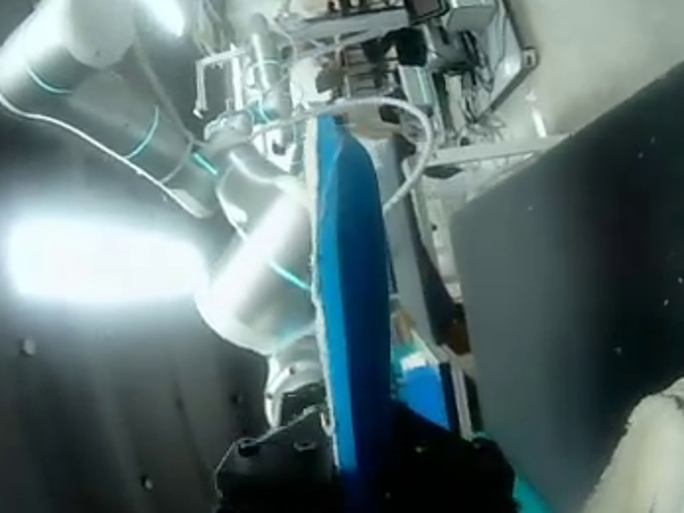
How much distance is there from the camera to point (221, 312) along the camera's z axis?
41.3 cm

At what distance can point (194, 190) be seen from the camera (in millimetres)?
662

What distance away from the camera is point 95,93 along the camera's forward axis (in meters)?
0.489

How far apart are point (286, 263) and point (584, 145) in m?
0.272

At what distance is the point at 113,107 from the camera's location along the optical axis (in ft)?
1.712

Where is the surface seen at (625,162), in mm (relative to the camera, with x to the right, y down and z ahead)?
(169, -54, 203)

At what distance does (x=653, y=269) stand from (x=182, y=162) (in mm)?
646

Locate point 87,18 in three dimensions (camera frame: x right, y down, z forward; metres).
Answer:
(-0.331, -0.299, 0.399)

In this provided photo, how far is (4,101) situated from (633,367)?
780 mm

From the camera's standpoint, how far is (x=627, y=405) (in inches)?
9.51

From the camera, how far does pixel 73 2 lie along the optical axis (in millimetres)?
375

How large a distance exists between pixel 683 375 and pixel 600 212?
128 millimetres

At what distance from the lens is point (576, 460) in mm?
347

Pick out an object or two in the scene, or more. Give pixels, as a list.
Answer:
- insole [351,393]

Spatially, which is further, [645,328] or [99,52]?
[99,52]

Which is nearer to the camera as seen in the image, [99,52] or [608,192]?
[608,192]

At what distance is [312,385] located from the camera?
33.6 centimetres
